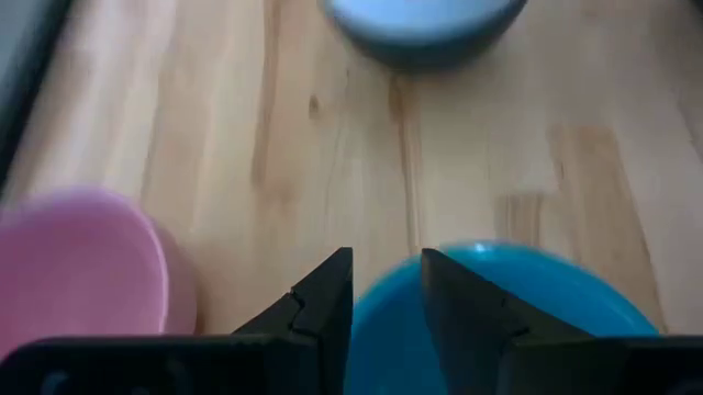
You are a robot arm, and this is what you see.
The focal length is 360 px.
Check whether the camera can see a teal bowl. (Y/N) Y.
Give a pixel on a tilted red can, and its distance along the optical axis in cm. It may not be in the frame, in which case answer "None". None
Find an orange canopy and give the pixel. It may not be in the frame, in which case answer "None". None
